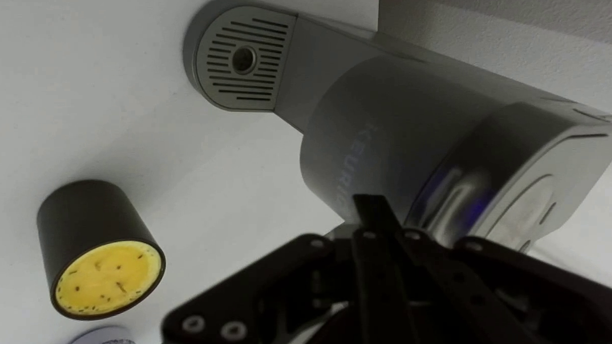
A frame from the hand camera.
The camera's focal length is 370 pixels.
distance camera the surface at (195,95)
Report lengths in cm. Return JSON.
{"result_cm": 38.5}
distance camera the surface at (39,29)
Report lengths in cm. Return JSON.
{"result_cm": 28.2}
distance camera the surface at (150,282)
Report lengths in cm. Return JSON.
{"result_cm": 33.9}
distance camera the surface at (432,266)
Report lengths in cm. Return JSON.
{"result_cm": 10.2}
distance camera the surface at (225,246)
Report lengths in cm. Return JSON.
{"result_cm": 53.2}
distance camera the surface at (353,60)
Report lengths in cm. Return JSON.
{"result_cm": 32.0}
